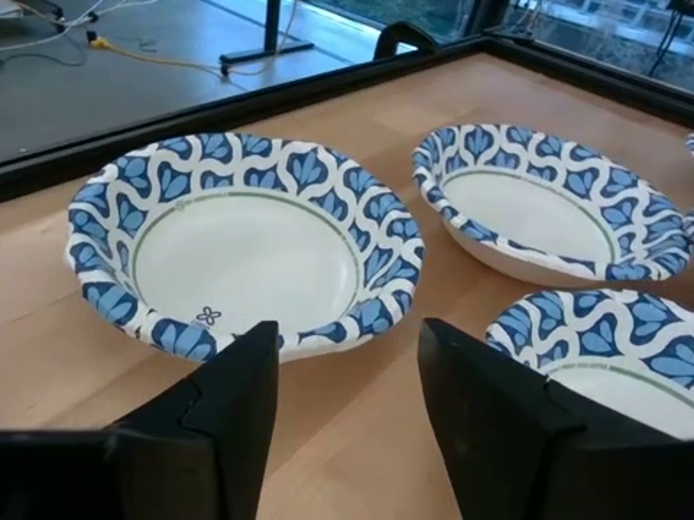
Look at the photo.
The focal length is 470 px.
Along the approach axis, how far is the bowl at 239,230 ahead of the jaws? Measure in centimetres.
18.0
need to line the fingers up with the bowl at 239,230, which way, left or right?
left
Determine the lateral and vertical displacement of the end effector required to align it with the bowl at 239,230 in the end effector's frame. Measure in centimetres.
left by 4.7, down by 2.2
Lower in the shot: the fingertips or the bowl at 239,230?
the fingertips
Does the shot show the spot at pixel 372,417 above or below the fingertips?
below
